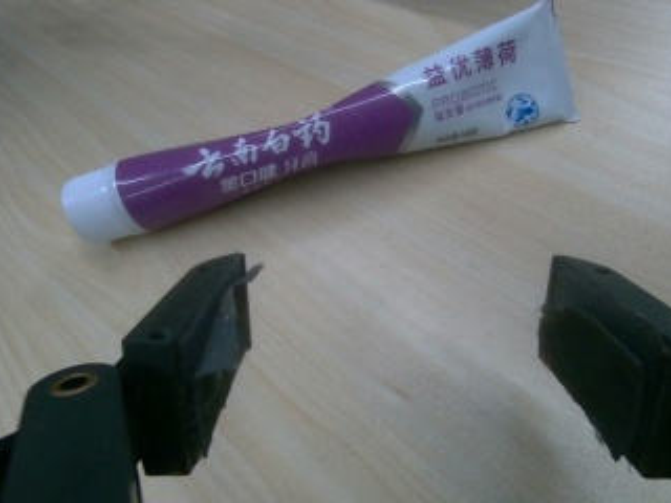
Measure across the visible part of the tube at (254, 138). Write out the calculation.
Physical size: about 19.4 cm
Edge pixels: (63, 188), (565, 59)
Size in pixels = sqrt((565 - 63)^2 + (188 - 59)^2) = 518 px
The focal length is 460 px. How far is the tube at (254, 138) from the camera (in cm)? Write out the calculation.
Distance from the camera = focal length * physical size / size in pixels = 460 * 19.4 / 518 = 17.2 cm
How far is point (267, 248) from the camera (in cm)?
17.5
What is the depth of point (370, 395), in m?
0.14
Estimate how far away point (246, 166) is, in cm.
16.3
